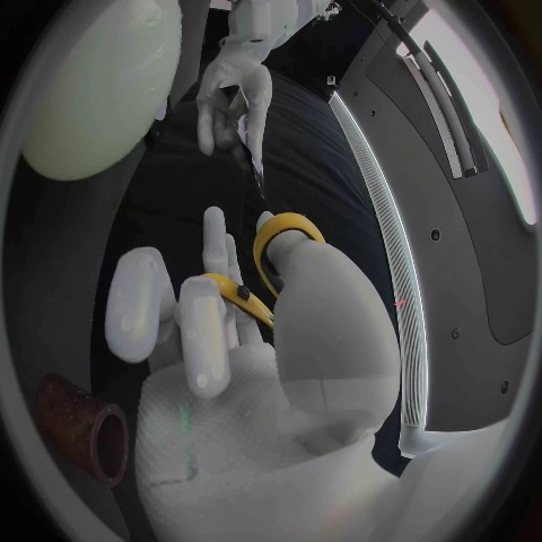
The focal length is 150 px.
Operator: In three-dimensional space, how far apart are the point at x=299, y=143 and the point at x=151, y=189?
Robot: around 42 inches
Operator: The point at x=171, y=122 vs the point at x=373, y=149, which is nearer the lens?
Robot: the point at x=171, y=122
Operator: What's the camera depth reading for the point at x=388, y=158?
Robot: around 43 inches
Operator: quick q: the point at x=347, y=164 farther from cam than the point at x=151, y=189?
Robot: yes
